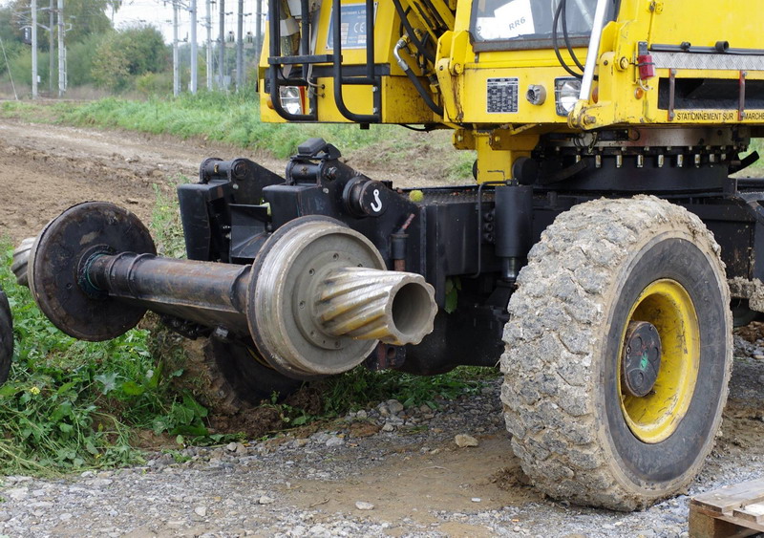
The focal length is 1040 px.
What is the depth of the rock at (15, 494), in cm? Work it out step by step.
Edge pixels: (0, 493), (28, 493)
Actual span ≈ 12.1 cm
Span in pixels = 28 - 0 = 28 px
Distance from the camera = focal length * actual span / span in pixels = 1040 * 12.1 / 28 = 449.4 cm
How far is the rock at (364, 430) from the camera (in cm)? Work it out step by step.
Edge pixels: (349, 430), (379, 429)
Actual span ≈ 16.3 cm
Span in pixels = sqrt((379 - 349)^2 + (430 - 429)^2) = 30 px
Distance from the camera = focal length * actual span / span in pixels = 1040 * 16.3 / 30 = 565.1 cm
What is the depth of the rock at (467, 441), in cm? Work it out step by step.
Edge pixels: (454, 441), (477, 440)
Actual span ≈ 12.1 cm
Span in pixels = sqrt((477 - 454)^2 + (441 - 440)^2) = 23 px
Distance from the camera = focal length * actual span / span in pixels = 1040 * 12.1 / 23 = 547.1 cm
